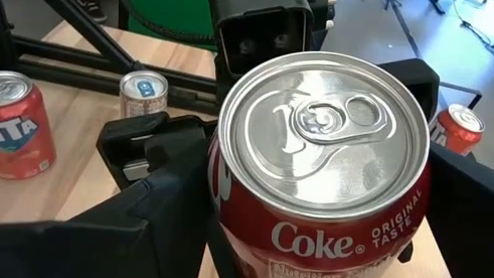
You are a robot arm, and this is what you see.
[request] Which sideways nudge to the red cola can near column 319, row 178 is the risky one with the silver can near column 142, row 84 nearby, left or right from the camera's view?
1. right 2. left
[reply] 2. left
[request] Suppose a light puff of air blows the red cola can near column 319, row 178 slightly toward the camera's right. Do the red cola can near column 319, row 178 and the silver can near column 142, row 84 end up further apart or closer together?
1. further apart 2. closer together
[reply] 1. further apart
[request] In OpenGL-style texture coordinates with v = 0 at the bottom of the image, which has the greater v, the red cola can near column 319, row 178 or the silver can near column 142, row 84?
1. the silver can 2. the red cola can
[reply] 1. the silver can
